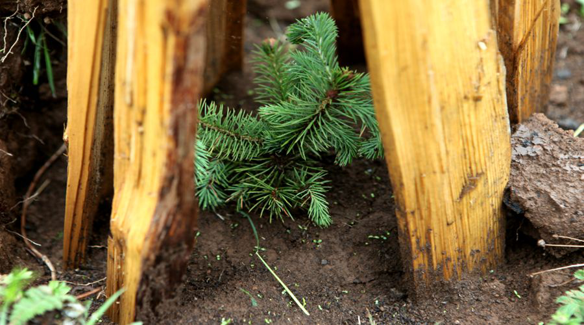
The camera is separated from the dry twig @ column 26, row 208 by 706 millimeters.
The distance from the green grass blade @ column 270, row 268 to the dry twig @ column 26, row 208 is 235 millimeters.
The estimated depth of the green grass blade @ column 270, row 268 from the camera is 624 millimeters.
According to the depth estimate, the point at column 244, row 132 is 631 millimeters from the camera.
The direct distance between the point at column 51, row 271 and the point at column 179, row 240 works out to 162 millimeters.
